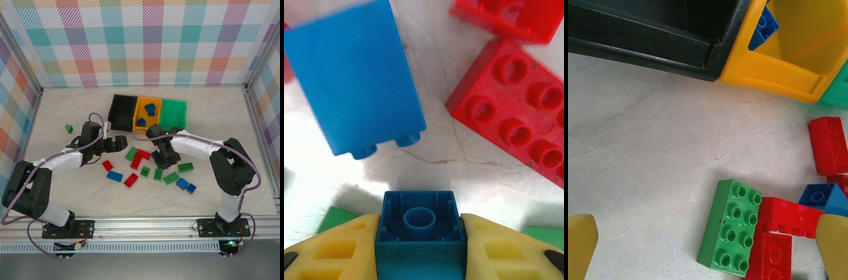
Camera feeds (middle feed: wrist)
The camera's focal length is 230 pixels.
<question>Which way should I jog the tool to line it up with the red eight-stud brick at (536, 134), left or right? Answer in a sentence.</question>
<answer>The red eight-stud brick at (536, 134) is positioned to the gripper's right.</answer>
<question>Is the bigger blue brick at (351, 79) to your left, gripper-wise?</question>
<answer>yes</answer>
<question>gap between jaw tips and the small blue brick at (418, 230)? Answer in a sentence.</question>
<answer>The gap from the gripper tips to the small blue brick at (418, 230) is around 0.8 centimeters.</answer>
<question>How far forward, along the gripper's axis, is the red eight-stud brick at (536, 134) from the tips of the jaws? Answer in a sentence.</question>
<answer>Depth-wise, along the approach, the red eight-stud brick at (536, 134) lies in front of the fingers by 0.9 centimeters.</answer>
